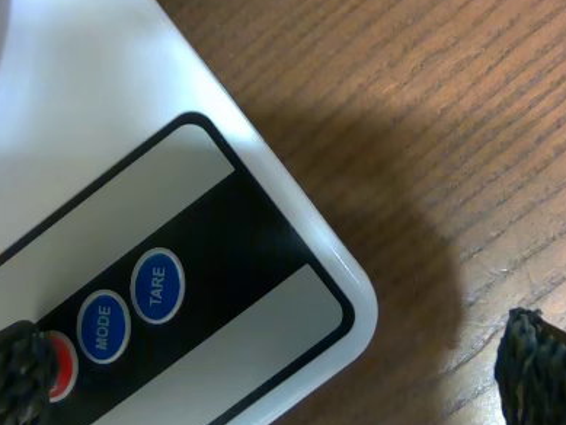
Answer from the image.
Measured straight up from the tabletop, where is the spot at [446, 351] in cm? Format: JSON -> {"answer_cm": 0.0}
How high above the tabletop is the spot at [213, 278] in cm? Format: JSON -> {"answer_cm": 1.9}
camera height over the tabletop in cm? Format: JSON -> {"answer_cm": 11.4}
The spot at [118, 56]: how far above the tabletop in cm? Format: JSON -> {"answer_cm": 2.2}
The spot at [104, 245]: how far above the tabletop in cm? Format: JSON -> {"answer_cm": 2.1}
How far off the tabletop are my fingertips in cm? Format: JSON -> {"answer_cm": 1.8}
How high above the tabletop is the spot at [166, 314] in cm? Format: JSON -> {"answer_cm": 1.9}
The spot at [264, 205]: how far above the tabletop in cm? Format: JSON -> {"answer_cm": 1.9}
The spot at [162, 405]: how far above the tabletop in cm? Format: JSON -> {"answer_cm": 1.6}
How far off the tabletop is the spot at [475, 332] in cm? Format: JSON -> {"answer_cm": 0.0}
